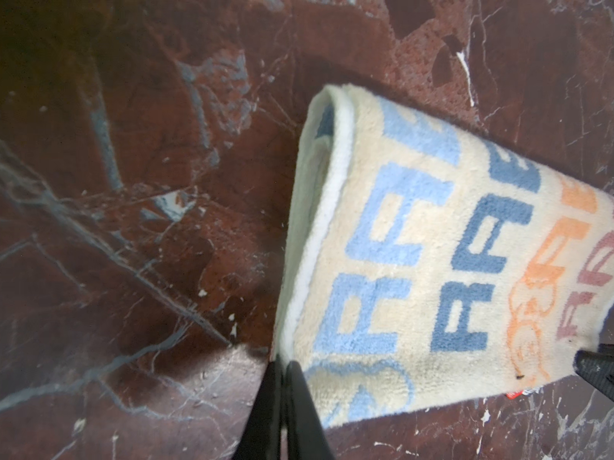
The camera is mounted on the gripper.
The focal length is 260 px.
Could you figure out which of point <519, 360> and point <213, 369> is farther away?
Point <519, 360>

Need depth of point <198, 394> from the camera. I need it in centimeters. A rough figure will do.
Around 10 cm

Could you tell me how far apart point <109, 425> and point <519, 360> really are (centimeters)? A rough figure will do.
Around 23 cm

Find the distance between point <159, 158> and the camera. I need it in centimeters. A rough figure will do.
Around 8 cm

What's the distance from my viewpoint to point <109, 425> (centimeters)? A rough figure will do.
Around 9 cm

